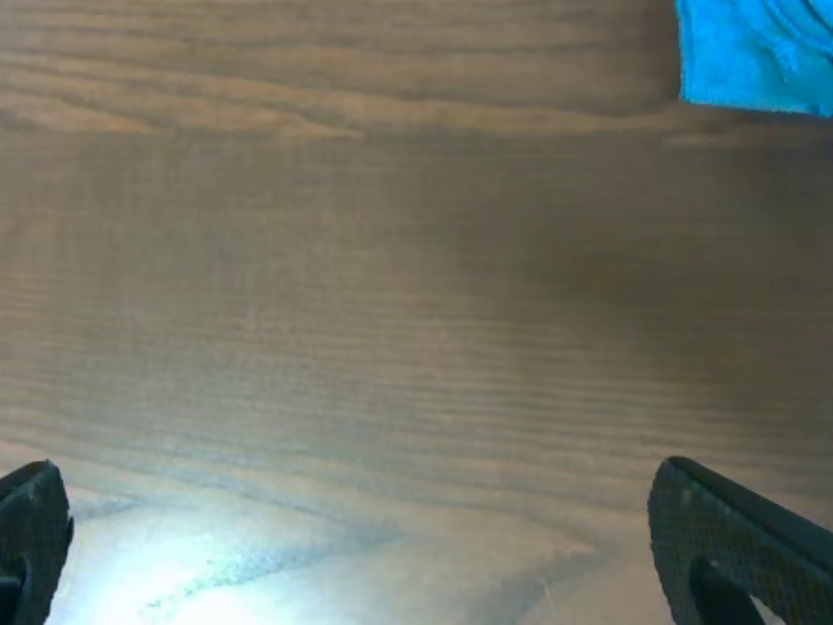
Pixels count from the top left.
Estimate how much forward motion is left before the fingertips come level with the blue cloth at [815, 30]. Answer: approximately 20.6 cm
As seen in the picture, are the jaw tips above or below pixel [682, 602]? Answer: above
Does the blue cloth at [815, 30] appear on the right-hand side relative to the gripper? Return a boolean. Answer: true
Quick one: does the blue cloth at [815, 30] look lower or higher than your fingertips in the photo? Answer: higher
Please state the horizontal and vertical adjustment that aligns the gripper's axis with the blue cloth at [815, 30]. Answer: right 19.7 cm / up 6.5 cm
